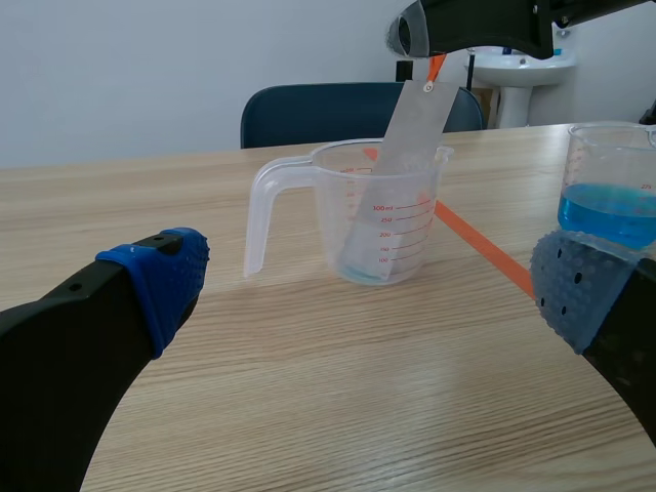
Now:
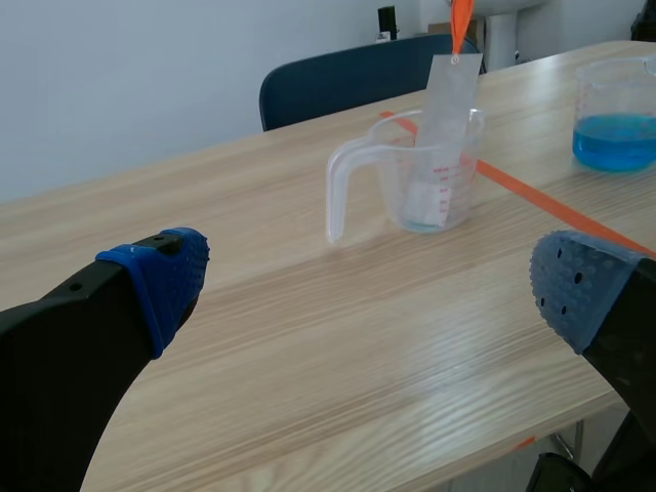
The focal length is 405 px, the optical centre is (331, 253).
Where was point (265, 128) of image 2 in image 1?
[243, 146]
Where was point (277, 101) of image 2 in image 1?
[259, 122]
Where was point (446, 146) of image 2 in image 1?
[390, 178]
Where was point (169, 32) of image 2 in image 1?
[178, 42]
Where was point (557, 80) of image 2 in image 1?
[557, 147]
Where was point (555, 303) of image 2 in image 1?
on the gripper
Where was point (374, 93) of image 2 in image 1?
[365, 131]
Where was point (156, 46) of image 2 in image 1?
[161, 53]
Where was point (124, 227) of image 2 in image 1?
[34, 220]
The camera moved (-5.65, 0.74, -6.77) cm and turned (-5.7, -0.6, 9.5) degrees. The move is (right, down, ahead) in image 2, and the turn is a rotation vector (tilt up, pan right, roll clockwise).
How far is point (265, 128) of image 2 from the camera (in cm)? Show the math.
Same point in image 1: (243, 146)
Lens distortion: small
Without the rotation = (243, 146) rotated by (5.7, 0.6, -9.5) degrees = (225, 118)
Parallax in x = 225 - 265 = -40 px
Pixels from centre = 225 - 331 = -106 px
Depth = (focal length × move right - pixels from centre × move ahead) / parallax = (405 × (-5.65) - (-106) × (-6.77)) / (-40) = (-2288.25 - 717.62) / (-40) = -3005.87 / (-40) = 75.1 cm
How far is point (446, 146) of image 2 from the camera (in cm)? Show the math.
Same point in image 1: (390, 178)
Lens distortion: small
Without the rotation = (390, 178) rotated by (5.7, 0.6, -9.5) degrees = (379, 126)
Parallax in x = 379 - 446 = -67 px
Pixels from centre = 379 - 331 = 48 px
Depth = (focal length × move right - pixels from centre × move ahead) / parallax = (405 × (-5.65) - 48 × (-6.77)) / (-67) = (-2288.25 - (-324.96)) / (-67) = -1963.29 / (-67) = 29.3 cm
